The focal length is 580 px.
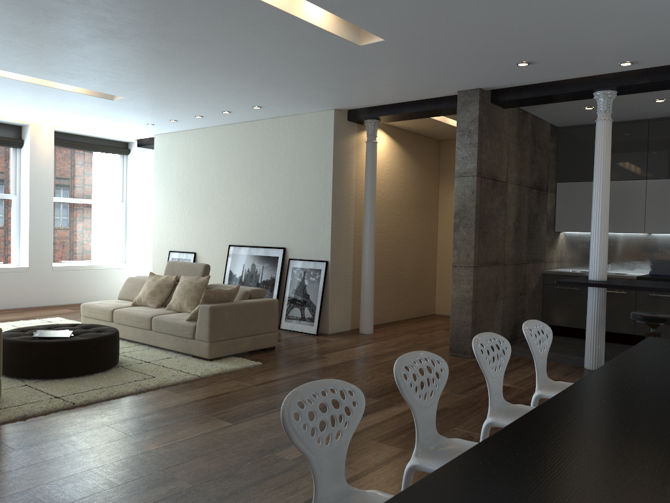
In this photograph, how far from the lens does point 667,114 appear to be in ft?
24.5

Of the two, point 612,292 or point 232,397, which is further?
point 612,292

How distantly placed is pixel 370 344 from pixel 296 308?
127 cm

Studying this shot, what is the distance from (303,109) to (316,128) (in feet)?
1.04

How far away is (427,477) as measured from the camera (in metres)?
1.49

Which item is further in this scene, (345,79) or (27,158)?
(27,158)

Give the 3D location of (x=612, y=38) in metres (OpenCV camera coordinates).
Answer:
(2.26, -1.73, 4.71)

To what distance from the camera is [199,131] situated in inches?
370

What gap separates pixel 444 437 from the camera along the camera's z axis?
2612mm

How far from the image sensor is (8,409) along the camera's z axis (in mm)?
4209

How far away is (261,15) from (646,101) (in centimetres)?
483

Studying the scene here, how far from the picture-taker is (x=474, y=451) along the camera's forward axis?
1686mm

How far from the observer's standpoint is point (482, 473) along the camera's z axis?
5.03 ft

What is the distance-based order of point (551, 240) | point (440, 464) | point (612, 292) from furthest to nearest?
point (551, 240)
point (612, 292)
point (440, 464)

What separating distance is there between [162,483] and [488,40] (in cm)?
410

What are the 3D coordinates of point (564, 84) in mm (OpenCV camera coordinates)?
(2422, -1761, 6111)

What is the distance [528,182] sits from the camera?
25.2ft

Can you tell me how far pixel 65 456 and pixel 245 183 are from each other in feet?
18.9

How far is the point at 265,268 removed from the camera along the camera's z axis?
27.5 ft

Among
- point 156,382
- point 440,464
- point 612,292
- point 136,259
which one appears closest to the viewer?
point 440,464

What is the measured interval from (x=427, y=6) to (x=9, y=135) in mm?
8006

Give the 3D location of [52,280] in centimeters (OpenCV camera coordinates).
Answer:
(-479, 49, 983)

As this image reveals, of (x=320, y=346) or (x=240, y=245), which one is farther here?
(x=240, y=245)
